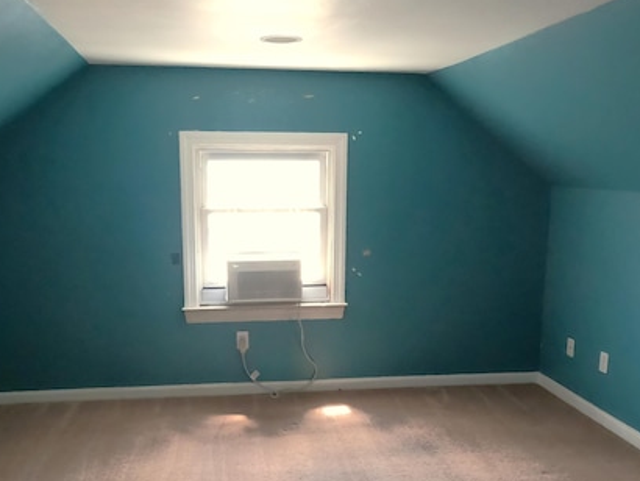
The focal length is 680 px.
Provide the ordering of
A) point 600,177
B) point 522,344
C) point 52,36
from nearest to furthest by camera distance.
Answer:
point 52,36 → point 600,177 → point 522,344

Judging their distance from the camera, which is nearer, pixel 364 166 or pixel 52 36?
pixel 52 36

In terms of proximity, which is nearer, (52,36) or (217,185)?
(52,36)

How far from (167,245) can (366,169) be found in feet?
4.30

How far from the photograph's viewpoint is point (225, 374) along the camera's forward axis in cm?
426

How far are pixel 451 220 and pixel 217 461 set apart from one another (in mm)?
2138

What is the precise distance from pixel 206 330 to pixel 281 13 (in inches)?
88.8

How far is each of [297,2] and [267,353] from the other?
2.49 meters

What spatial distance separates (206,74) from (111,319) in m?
1.58

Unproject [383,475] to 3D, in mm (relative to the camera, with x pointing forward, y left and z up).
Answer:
(3190, -304, -1131)

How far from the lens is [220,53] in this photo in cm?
350

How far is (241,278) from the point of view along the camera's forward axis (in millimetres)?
4126

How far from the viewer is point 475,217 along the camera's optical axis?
4.43 m

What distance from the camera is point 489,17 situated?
256 cm

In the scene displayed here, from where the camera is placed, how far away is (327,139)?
165 inches

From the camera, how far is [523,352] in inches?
181

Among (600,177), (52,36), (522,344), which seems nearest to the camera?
(52,36)

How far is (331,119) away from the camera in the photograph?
419 cm

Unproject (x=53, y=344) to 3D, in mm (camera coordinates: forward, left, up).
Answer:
(4061, 1630, -635)

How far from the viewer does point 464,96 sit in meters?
4.08

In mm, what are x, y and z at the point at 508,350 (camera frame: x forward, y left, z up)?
(4580, -1275, -749)

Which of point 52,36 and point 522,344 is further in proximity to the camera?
point 522,344

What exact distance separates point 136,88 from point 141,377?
5.74ft
